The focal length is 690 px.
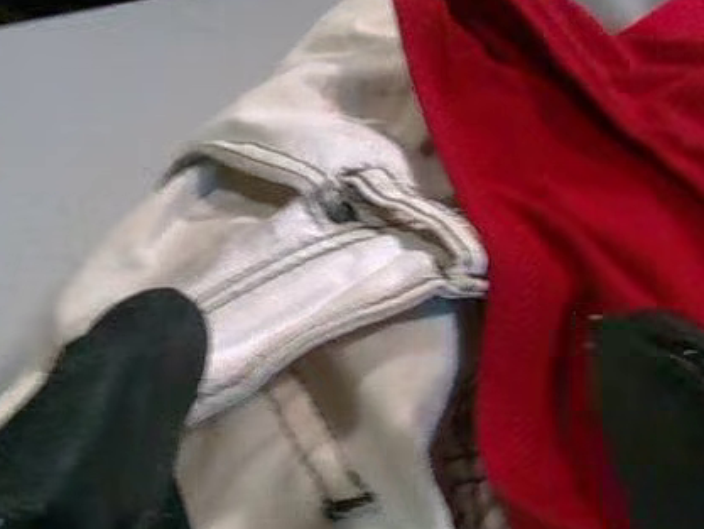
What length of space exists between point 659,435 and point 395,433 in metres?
0.070

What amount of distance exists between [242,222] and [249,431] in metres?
0.057

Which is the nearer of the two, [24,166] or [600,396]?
[600,396]

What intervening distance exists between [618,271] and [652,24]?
0.159m

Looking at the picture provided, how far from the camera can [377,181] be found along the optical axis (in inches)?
6.90

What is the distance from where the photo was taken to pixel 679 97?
209 millimetres

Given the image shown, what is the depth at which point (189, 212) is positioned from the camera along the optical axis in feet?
0.630

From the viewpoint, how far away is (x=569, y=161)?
0.189 metres

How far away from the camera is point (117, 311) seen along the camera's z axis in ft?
0.302

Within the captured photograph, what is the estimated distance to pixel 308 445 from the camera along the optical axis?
14.6cm

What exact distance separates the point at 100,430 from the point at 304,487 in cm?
8.0

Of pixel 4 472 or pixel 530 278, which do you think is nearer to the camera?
pixel 4 472

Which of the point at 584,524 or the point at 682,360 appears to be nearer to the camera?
the point at 682,360

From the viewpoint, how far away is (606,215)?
6.84 inches

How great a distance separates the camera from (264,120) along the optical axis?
203 mm

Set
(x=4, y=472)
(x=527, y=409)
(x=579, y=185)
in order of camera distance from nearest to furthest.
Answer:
(x=4, y=472) < (x=527, y=409) < (x=579, y=185)

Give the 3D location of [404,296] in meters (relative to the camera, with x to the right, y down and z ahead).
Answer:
(0.011, 0.007, 0.143)

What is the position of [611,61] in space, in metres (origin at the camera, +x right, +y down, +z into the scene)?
(0.081, -0.063, 0.217)

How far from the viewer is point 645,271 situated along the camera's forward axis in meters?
0.158

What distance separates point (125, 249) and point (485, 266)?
0.344 ft

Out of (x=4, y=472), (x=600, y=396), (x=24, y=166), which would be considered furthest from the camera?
(x=24, y=166)

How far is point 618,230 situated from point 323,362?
0.079 meters

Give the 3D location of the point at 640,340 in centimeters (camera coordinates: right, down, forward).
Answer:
(3.6, 1.0, 8.6)
